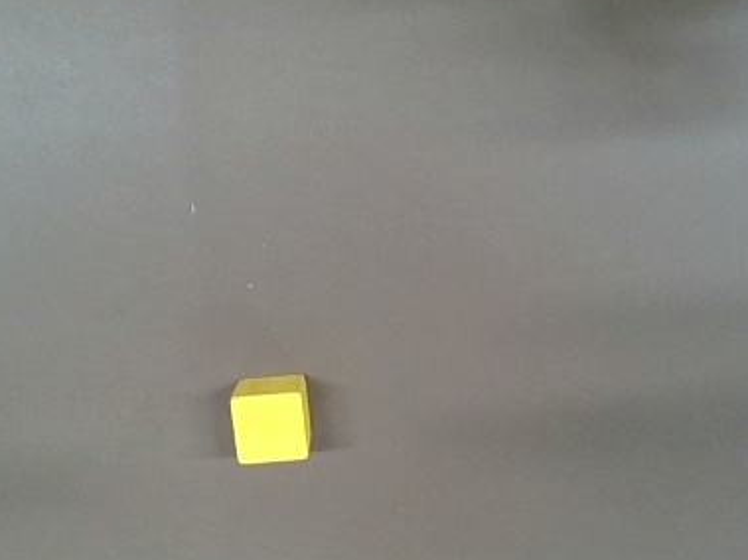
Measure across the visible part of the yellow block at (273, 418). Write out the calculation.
True size ≈ 5.1 cm
Endpoints: (234, 422), (309, 416)
Apparent size = sqrt((309 - 234)^2 + (422 - 416)^2) = 75 px
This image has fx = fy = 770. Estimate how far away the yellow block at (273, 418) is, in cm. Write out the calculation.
Distance from the camera = focal length * true size / apparent size = 770 * 5.1 / 75 = 52.4 cm
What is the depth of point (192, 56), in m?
0.523
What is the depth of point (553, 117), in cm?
52.6
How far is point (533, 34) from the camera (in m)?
0.515
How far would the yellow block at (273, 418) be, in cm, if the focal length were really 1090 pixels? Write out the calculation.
Distance from the camera = focal length * true size / apparent size = 1090 * 5.1 / 75 = 74.1 cm
